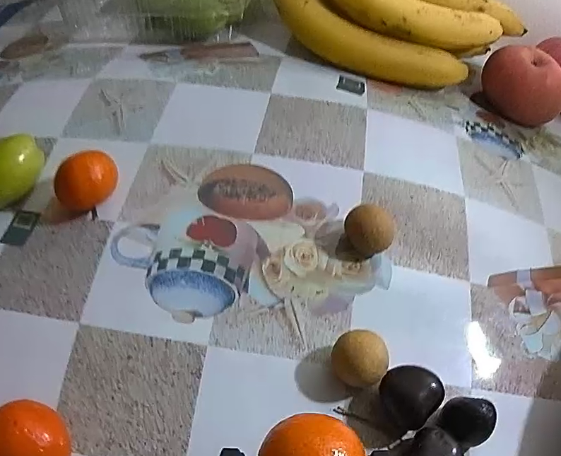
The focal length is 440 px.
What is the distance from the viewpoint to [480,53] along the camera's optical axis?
1.124 ft

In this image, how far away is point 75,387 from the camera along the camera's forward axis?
0.176 metres

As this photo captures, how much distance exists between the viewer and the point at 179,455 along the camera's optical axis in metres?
0.163

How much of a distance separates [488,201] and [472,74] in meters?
0.170

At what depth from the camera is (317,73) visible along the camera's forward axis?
0.321 metres

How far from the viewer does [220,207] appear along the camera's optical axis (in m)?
0.241

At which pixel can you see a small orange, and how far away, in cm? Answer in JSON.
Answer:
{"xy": [86, 182], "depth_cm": 21.5}

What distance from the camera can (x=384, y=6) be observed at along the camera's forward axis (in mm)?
295

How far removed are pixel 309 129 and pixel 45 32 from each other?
29.7cm

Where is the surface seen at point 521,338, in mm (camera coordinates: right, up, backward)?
(136, -55, -211)

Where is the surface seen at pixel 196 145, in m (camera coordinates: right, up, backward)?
(-0.052, 0.053, -0.266)

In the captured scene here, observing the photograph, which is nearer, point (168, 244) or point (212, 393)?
point (212, 393)

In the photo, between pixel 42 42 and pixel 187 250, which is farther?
pixel 42 42

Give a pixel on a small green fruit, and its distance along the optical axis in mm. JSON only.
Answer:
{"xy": [5, 182], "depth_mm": 215}

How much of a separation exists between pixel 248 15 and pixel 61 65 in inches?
6.31

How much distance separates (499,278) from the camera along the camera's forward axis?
0.756 feet

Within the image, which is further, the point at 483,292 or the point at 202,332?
the point at 483,292

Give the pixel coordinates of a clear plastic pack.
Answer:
[180,1]

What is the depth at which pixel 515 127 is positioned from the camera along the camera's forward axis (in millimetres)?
323

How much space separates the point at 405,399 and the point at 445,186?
14.9 centimetres
